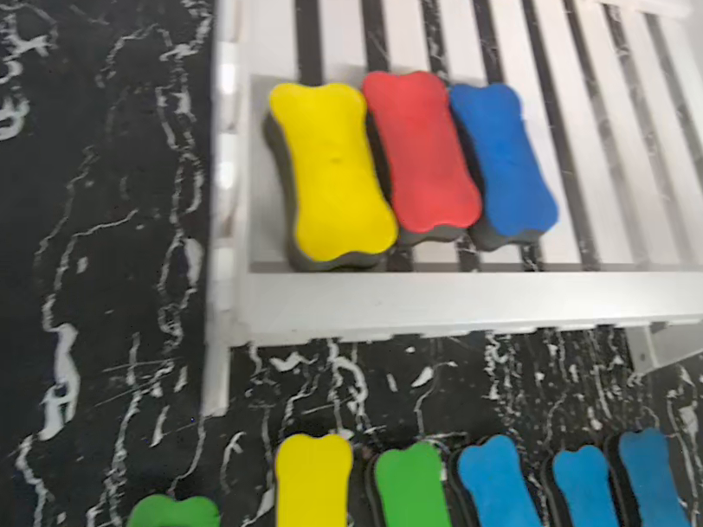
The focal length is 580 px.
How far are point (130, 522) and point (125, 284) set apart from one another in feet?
0.380

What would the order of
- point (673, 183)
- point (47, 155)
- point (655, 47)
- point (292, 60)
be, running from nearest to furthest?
point (292, 60) → point (673, 183) → point (655, 47) → point (47, 155)

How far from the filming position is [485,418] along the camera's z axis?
1.174 ft

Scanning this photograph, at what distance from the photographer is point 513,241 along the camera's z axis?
0.238m

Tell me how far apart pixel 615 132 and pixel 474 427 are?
0.606 feet

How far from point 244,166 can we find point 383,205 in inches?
2.01

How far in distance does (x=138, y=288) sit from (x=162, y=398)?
58 millimetres

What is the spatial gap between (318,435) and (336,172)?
0.553ft

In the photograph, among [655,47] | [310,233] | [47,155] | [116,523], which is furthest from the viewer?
[47,155]

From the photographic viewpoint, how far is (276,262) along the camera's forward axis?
22.4 cm

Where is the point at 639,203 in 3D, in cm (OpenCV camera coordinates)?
(14.6, -2.8, 27.1)

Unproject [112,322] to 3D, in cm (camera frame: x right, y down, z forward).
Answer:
(-12.0, 2.8, 34.0)

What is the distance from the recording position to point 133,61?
15.71 inches

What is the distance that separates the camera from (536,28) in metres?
0.306

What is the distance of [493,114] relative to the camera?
245 millimetres

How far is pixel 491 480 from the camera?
0.327m

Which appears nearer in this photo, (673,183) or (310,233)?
(310,233)

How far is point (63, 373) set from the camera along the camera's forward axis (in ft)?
1.072

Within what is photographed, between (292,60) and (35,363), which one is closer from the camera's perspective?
(292,60)

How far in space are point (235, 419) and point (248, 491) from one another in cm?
3.5

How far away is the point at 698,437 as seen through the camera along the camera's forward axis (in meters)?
0.381

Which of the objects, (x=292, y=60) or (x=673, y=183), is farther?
(x=673, y=183)

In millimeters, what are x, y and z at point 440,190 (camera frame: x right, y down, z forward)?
(36, -27, 226)
